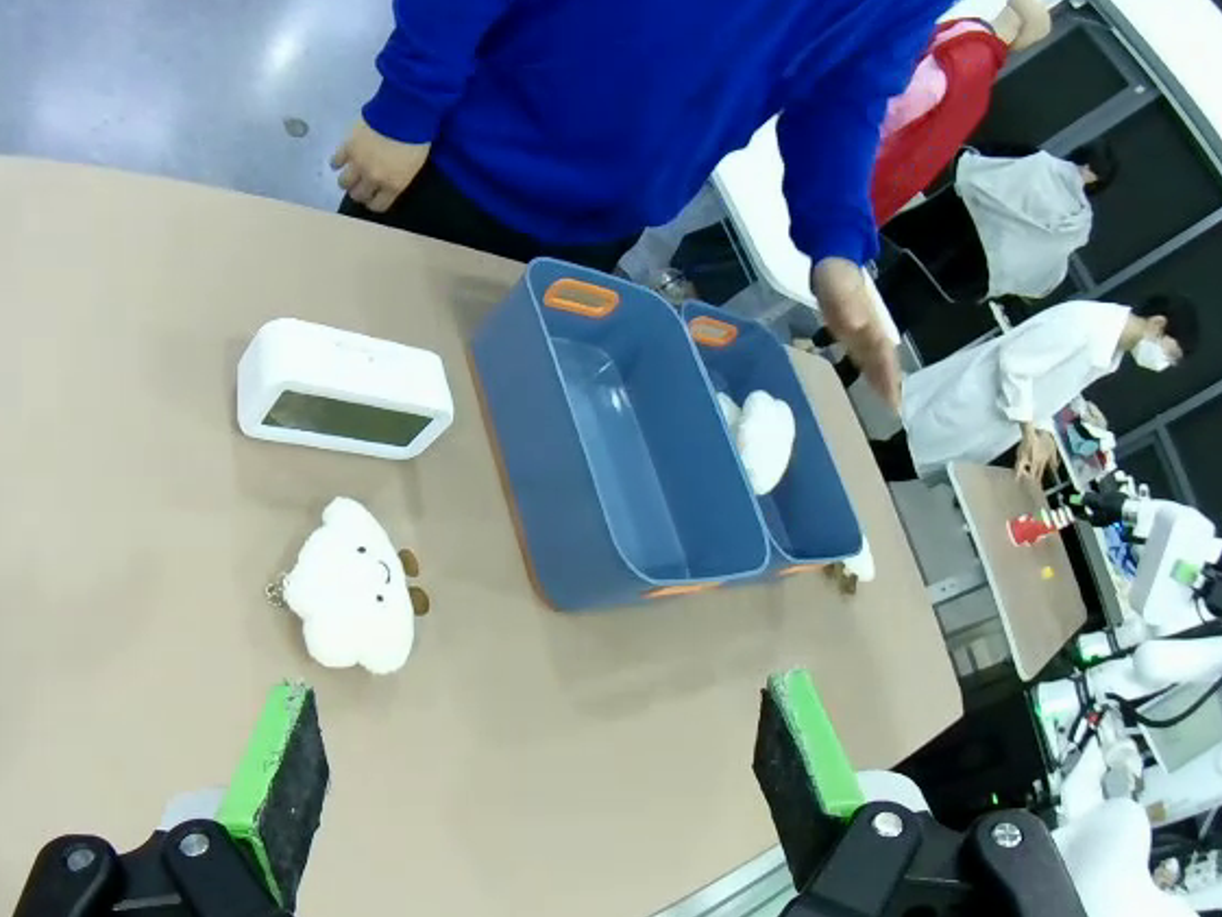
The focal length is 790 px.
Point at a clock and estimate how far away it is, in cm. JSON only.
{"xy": [343, 390], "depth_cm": 46.5}
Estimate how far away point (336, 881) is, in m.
0.40
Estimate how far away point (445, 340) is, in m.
0.64
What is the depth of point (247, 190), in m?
1.72
